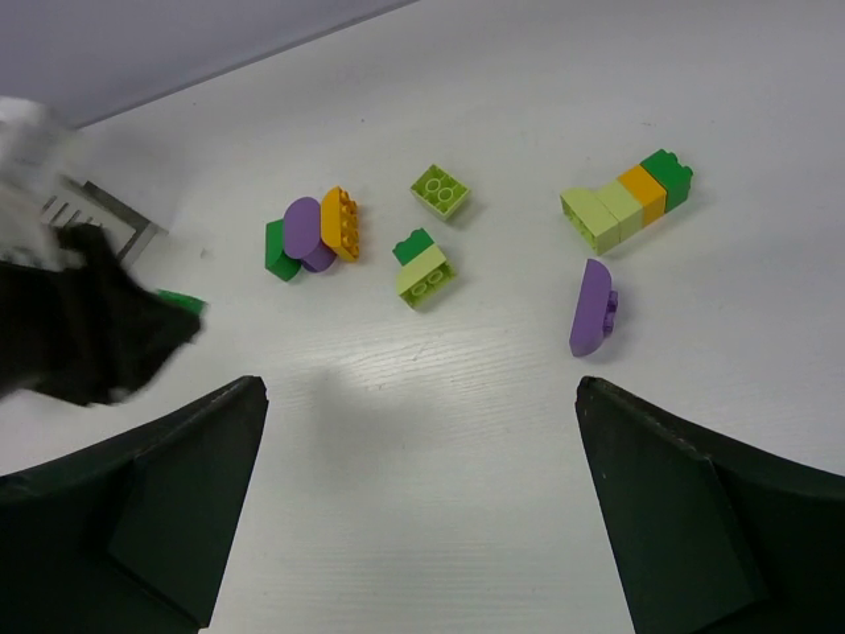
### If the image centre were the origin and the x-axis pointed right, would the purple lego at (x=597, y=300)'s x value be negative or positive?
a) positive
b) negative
a

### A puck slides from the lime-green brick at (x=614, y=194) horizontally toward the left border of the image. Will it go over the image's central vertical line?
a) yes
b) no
a

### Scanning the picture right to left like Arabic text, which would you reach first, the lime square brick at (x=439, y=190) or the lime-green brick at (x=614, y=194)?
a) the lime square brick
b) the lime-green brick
b

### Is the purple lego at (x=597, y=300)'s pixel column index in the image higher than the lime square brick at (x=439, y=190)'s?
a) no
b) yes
b

